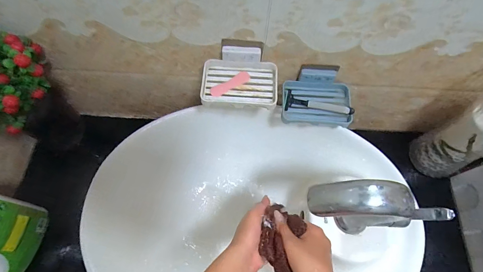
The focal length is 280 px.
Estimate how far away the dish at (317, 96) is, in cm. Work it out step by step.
Opposite edges: (281, 110), (354, 110)
Physical size ≈ 13.5 cm
Apparent size = 354 − 281 = 73 px
Depth = focal length × physical size / apparent size = 280 × 13.5 / 73 = 51.8 cm
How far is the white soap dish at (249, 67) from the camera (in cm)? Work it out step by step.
Opposite edges: (202, 76), (277, 75)
Physical size ≈ 12.6 cm
Apparent size = √((277 − 202)² + (76 − 75)²) = 75 px
Depth = focal length × physical size / apparent size = 280 × 12.6 / 75 = 47.0 cm
